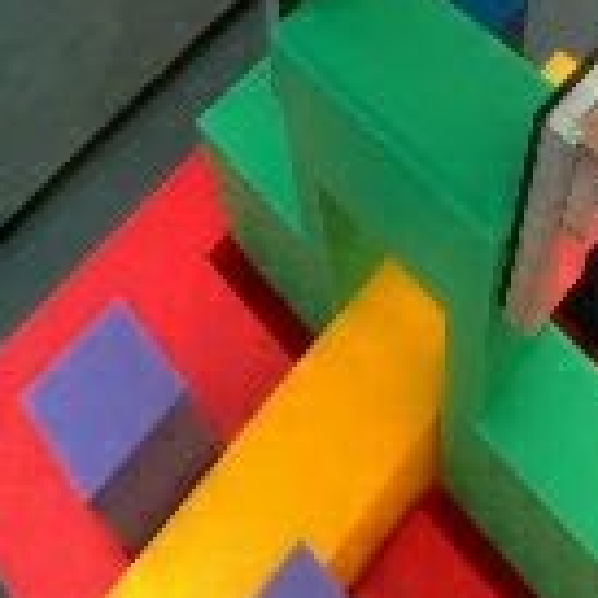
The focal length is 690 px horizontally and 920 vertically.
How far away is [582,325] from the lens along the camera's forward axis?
0.212 meters

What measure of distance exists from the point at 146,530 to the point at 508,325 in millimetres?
102

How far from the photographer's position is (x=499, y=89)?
139 mm

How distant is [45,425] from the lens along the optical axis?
0.169 m

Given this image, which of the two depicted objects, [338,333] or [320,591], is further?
[338,333]

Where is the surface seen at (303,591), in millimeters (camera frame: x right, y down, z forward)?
(1, 45, 142)

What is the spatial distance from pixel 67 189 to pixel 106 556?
7.09 inches

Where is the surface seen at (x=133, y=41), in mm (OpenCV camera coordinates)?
(-83, -98, 356)

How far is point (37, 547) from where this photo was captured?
8.49 inches

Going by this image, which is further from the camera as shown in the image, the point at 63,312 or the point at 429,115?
the point at 63,312

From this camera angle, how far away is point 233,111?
0.748ft

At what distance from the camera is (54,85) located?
0.344 metres

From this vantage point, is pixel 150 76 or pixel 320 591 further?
pixel 150 76

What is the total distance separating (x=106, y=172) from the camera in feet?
1.150

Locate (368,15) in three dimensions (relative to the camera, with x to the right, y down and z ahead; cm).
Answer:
(1.6, -4.8, 15.3)

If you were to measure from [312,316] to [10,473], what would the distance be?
4.07 inches

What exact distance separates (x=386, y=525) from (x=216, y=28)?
259 mm

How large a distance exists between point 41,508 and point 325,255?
108 mm

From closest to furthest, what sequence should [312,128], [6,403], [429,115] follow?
[429,115]
[312,128]
[6,403]

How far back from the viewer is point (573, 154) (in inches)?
4.10

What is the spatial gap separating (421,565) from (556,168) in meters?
0.114

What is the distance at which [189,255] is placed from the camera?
0.830 feet

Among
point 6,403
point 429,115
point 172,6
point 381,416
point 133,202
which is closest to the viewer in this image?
point 429,115
